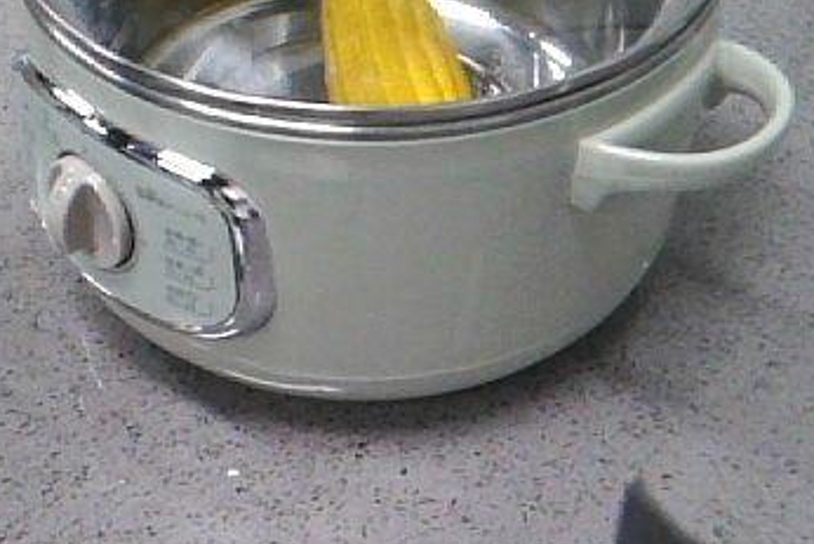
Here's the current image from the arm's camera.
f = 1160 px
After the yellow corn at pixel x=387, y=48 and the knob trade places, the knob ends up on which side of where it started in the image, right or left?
right
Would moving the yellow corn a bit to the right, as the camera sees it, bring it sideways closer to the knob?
no
